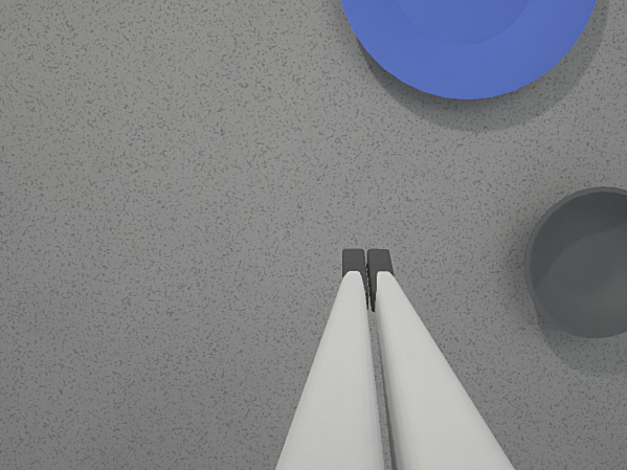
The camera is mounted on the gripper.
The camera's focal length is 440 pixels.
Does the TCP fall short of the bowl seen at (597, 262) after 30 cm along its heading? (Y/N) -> N
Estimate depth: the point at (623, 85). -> 27.7 cm
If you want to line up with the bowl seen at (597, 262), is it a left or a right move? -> Right
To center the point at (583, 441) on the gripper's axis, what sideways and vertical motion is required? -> Right: 16.0 cm, down: 20.0 cm
